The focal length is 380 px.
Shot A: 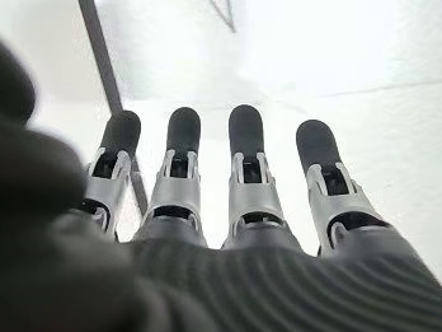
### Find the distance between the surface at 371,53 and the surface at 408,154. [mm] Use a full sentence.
The surface at 371,53 and the surface at 408,154 are 162 millimetres apart.

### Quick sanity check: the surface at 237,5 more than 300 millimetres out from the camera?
yes

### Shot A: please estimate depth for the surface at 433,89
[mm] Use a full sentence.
The camera sees the surface at 433,89 at a depth of 544 millimetres.

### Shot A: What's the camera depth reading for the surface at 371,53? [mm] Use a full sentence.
Looking through the camera, the surface at 371,53 is about 532 millimetres away.

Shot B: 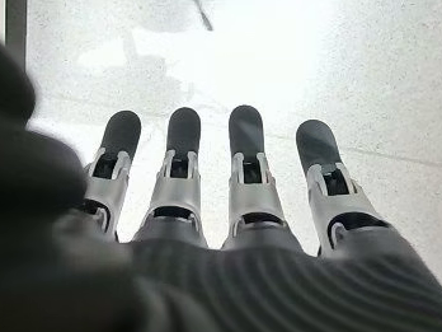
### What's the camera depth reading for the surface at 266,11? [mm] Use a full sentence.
The image puts the surface at 266,11 at a depth of 507 millimetres.

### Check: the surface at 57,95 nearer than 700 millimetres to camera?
yes

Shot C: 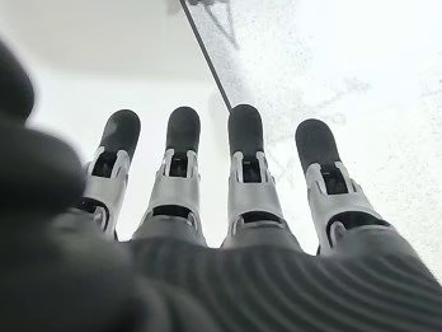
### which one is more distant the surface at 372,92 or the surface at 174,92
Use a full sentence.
Between the surface at 372,92 and the surface at 174,92, the greater distance from the camera belongs to the surface at 372,92.

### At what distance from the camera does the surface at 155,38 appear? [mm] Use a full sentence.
The surface at 155,38 sits 390 millimetres from the camera.

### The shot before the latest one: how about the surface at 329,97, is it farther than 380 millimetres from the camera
yes

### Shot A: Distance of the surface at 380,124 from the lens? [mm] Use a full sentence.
The surface at 380,124 is at a depth of 574 millimetres.

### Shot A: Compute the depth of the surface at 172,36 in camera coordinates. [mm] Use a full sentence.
The camera sees the surface at 172,36 at a depth of 539 millimetres.

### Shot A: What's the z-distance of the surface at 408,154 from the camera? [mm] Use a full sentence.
Measured from the camera, the surface at 408,154 is 589 millimetres away.

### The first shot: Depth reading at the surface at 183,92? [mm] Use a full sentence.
The estimated depth of the surface at 183,92 from the camera is 577 millimetres.

